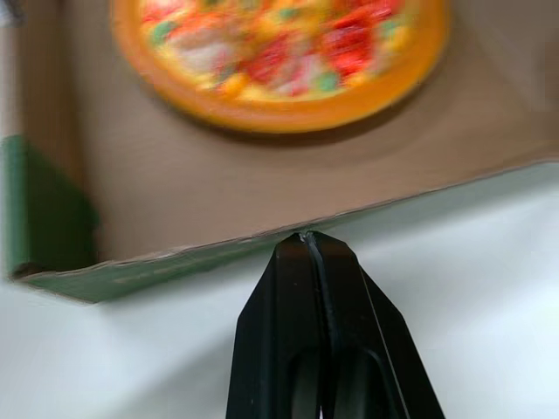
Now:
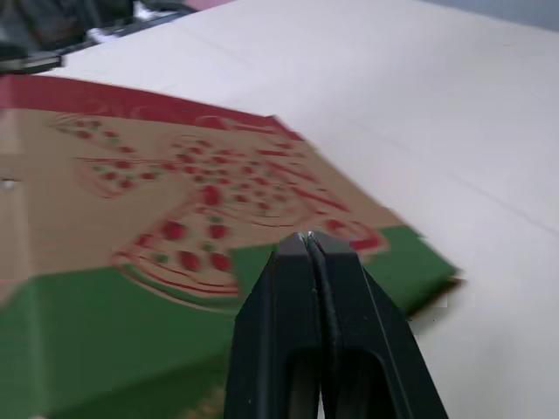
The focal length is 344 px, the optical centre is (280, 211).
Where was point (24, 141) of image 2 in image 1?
out of view
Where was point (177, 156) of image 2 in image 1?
out of view
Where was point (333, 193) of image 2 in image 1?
out of view
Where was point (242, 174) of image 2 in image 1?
out of view
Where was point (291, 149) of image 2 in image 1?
out of view
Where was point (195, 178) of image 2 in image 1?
out of view
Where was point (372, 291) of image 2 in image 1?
on the gripper
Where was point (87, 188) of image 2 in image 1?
out of view
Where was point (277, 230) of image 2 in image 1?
out of view
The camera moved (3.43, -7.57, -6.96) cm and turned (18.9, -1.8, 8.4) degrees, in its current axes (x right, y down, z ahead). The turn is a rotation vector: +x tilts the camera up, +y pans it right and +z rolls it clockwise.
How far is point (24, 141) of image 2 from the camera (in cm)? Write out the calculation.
Same point in image 1: out of view, so can't triangulate
Depth by eye ≈ 15.3 cm
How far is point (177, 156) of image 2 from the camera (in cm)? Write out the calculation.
Same point in image 1: out of view, so can't triangulate
Depth by eye ≈ 19.2 cm
